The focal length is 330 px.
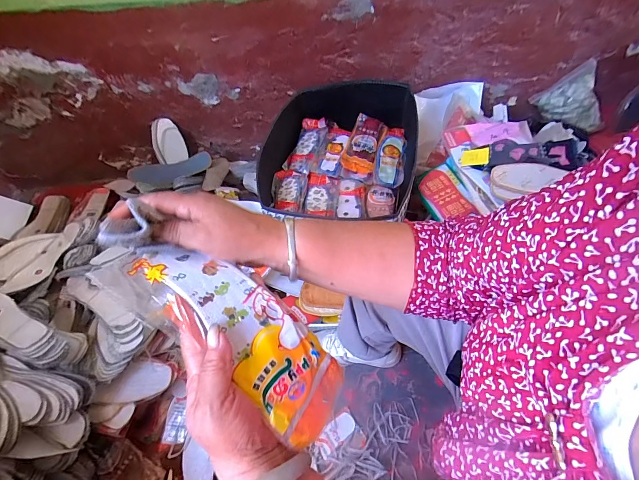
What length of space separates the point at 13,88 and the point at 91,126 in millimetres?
188

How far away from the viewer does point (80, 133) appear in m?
1.08

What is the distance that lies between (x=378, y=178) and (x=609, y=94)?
1100 mm

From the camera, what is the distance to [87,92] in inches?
38.88

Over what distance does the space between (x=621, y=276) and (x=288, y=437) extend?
0.810ft

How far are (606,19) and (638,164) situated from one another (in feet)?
4.16

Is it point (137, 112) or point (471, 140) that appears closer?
point (471, 140)

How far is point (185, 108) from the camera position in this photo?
1.07 metres

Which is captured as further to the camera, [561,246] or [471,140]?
[471,140]

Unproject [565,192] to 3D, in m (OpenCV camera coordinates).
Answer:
(0.172, -0.033, 0.226)

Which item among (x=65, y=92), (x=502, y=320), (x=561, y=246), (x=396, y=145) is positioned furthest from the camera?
(x=65, y=92)

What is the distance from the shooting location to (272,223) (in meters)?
0.31

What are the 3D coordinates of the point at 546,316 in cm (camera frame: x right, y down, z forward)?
(15.7, 5.3, 22.2)

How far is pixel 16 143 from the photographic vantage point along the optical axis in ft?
3.53

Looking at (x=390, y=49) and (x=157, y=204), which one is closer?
(x=157, y=204)

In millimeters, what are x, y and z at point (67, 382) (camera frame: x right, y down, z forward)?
(-467, 265, 615)

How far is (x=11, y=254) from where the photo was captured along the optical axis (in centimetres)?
82.3

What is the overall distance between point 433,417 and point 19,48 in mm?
1379

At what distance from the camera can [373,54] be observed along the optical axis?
1.01 meters

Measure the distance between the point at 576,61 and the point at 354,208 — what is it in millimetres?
1032

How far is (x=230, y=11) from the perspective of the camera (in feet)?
2.89

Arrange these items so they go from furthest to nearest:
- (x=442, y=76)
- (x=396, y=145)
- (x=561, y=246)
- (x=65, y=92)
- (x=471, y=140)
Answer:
(x=442, y=76) → (x=65, y=92) → (x=396, y=145) → (x=471, y=140) → (x=561, y=246)

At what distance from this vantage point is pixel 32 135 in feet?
3.50
